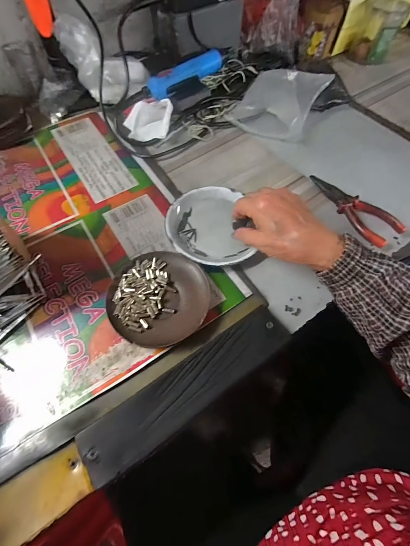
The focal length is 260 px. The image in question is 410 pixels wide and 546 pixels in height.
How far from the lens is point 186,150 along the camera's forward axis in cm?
44.6

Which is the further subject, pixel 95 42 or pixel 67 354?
pixel 95 42

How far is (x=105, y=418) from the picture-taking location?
0.805 feet

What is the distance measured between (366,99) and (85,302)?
27.99 inches

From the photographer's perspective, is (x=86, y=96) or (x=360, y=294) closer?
(x=360, y=294)

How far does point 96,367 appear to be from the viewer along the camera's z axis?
27.6 cm

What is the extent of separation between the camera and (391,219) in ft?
1.192

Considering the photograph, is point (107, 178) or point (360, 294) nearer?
point (360, 294)

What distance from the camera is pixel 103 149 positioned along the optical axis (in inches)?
17.41

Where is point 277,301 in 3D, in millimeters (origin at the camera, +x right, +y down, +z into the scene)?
(88, 35, 320)

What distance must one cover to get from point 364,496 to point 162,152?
54.1 cm

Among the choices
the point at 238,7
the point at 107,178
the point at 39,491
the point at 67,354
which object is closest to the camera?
the point at 39,491

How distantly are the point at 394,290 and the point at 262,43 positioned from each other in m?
0.619

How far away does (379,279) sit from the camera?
0.241 metres

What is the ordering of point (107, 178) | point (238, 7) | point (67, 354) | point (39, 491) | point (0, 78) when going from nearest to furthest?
1. point (39, 491)
2. point (67, 354)
3. point (107, 178)
4. point (0, 78)
5. point (238, 7)

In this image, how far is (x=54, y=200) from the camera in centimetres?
39.0

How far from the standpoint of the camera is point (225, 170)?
0.425m

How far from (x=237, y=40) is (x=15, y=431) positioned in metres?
0.764

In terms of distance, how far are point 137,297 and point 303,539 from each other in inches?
12.07

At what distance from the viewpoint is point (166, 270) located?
1.053 ft

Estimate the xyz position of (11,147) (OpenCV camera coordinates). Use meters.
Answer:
(-0.330, -0.215, 0.443)

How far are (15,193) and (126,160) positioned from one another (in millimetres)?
175

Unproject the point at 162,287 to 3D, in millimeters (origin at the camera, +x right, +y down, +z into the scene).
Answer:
(-51, 18, 311)
